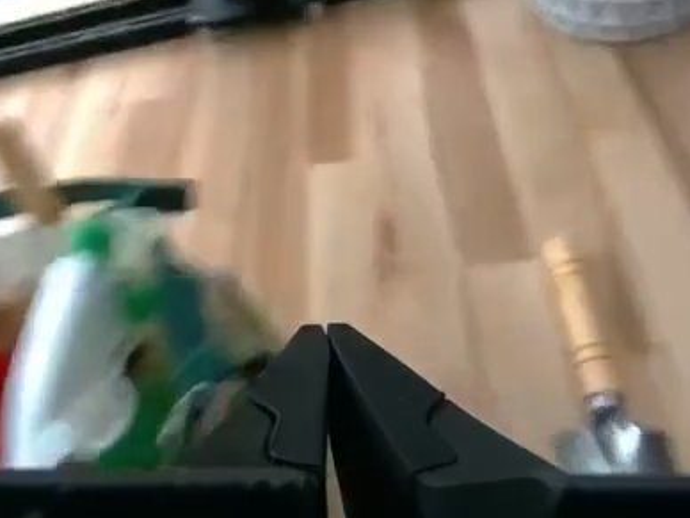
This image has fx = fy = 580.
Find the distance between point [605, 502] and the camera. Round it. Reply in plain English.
The depth is 4 centimeters.
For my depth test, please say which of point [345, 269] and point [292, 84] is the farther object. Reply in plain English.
It's point [292, 84].
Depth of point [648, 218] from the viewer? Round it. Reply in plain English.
The depth is 36 centimeters.
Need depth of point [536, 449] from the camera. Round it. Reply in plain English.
It's 29 centimeters away.
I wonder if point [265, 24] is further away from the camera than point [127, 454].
Yes.
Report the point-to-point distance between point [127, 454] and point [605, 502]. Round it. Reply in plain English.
17 centimeters
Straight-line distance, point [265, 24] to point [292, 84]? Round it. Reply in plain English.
Just about 9 centimeters.
